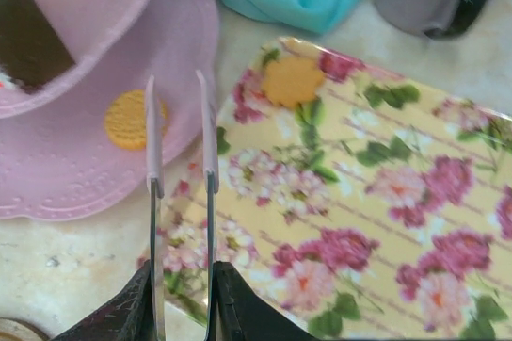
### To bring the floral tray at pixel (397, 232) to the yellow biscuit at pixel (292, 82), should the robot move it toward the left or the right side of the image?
left

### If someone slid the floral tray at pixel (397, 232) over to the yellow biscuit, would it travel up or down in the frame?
up

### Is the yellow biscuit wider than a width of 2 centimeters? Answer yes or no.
yes

